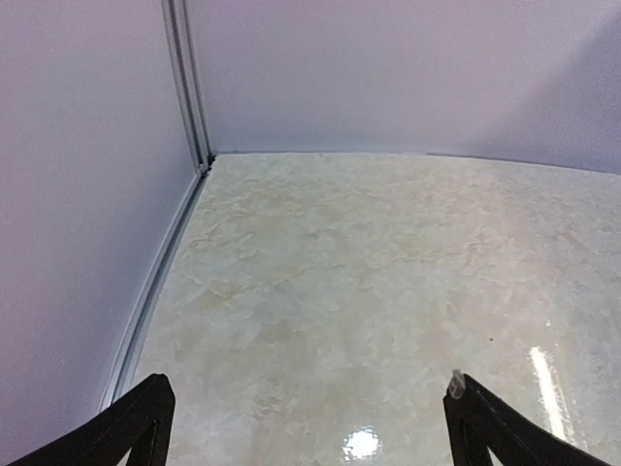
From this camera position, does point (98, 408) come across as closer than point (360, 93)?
Yes

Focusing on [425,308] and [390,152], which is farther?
[390,152]

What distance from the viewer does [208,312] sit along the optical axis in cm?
32.6

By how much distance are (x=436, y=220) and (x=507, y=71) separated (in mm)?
304

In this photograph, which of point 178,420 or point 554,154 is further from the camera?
point 554,154

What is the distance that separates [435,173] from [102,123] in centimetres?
47.2

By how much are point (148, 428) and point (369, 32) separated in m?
0.518

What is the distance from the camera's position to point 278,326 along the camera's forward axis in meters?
0.312

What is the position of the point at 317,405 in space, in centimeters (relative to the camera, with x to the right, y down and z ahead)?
(0.9, 15.0, 25.3)

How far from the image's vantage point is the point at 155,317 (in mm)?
319

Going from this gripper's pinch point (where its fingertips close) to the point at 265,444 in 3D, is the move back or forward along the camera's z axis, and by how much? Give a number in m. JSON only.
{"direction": "forward", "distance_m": 0.136}

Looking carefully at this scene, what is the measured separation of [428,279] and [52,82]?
0.425 metres

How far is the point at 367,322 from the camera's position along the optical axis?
31.3cm

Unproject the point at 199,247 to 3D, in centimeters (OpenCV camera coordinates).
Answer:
(-13.4, 2.3, 39.5)

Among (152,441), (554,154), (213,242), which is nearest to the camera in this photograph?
(152,441)

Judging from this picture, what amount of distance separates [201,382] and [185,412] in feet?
0.106

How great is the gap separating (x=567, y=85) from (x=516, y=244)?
34.7cm

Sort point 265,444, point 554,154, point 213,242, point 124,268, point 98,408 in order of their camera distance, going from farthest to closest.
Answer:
point 554,154 → point 213,242 → point 124,268 → point 98,408 → point 265,444

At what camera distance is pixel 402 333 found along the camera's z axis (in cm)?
30.2

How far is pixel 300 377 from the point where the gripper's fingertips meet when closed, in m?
0.198

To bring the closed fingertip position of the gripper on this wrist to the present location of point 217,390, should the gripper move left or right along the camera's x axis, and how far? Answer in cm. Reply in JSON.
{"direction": "left", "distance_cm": 8.0}

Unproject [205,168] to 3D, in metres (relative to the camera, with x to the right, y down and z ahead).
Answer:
(-0.184, -0.107, 0.568)

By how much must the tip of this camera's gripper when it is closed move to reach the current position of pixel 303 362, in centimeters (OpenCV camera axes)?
(-0.4, 6.9, 19.2)

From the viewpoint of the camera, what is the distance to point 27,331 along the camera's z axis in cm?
18.9

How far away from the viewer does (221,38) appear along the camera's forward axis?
0.445 metres

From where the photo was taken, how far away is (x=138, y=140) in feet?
1.216

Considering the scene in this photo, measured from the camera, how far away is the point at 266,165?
0.525m
